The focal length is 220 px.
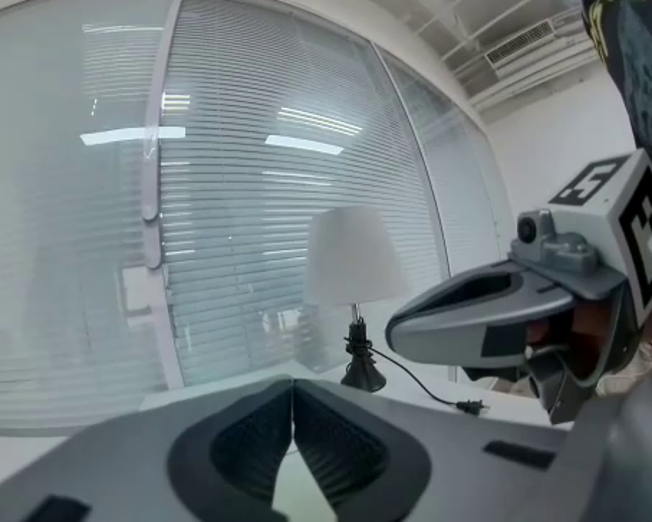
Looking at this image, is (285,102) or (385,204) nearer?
(285,102)

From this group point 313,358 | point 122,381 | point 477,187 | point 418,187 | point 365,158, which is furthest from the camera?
point 477,187

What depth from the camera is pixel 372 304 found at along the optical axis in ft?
1.949

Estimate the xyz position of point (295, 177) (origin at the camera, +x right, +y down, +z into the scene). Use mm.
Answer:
(-72, -205, 511)

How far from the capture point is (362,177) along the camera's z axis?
2.115 feet

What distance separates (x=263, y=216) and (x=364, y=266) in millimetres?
257

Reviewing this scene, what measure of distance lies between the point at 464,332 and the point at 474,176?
1.584 m

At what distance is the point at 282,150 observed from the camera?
1.647 ft

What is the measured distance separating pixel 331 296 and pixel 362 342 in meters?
0.130

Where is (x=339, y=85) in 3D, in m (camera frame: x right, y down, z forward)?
(0.068, -0.625, 0.671)

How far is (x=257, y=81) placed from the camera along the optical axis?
1.615 feet

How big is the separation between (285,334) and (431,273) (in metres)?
0.602

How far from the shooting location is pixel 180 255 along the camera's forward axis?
349 millimetres

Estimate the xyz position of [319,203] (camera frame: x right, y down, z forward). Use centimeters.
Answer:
(-1.4, -14.5, 54.2)

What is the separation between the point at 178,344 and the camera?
12.72 inches

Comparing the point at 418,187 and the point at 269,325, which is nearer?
the point at 269,325

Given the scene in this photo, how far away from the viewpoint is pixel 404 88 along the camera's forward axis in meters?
0.945

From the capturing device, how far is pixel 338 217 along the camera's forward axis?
0.339 metres

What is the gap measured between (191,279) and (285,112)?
49.3 centimetres

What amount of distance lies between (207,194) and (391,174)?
0.597 m

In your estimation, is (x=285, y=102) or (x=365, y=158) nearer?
(x=285, y=102)

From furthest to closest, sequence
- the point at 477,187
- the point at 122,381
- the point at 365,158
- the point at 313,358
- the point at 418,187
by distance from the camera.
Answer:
the point at 477,187, the point at 418,187, the point at 365,158, the point at 313,358, the point at 122,381

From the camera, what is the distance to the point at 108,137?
28.4 centimetres
